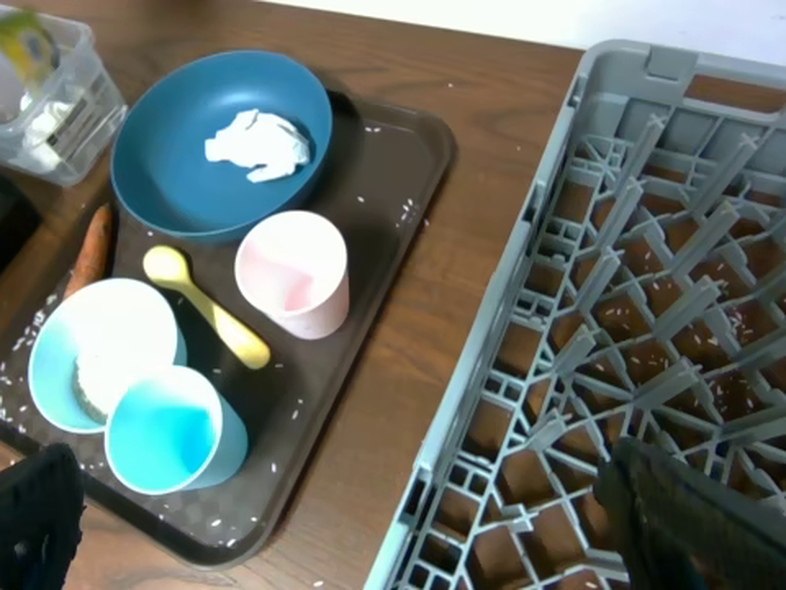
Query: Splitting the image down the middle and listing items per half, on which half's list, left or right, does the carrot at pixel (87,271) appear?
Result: left
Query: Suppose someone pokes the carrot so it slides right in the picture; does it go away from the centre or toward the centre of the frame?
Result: toward the centre
